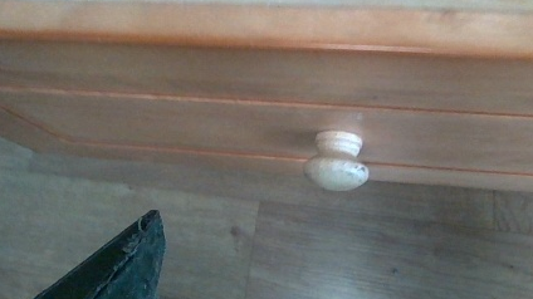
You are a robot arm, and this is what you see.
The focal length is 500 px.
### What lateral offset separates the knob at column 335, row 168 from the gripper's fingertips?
left: 3 mm

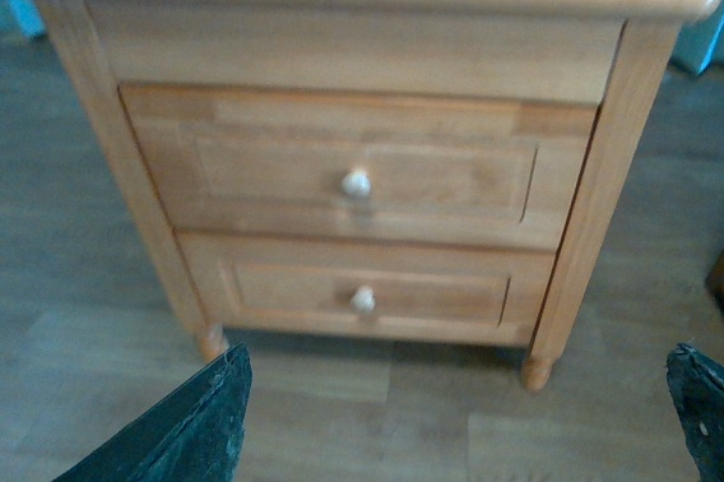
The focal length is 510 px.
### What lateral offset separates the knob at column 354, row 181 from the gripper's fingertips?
left: 54 mm

